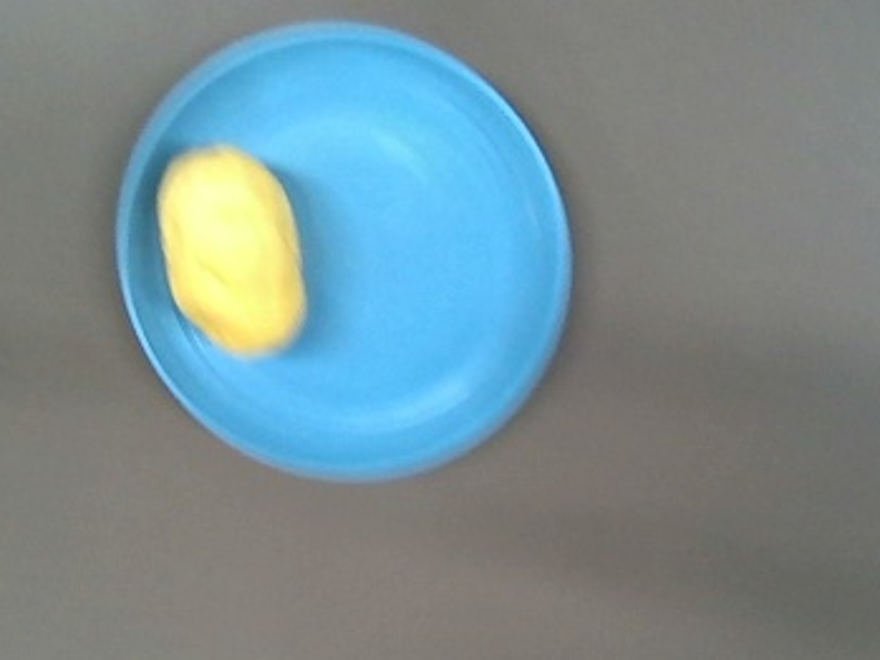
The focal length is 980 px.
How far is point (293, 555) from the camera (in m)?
0.50
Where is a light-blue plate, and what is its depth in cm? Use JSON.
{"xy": [422, 190], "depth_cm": 43.3}
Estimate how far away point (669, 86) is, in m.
0.42
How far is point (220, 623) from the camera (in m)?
0.52
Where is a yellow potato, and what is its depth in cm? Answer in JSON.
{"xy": [230, 245], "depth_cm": 39.4}
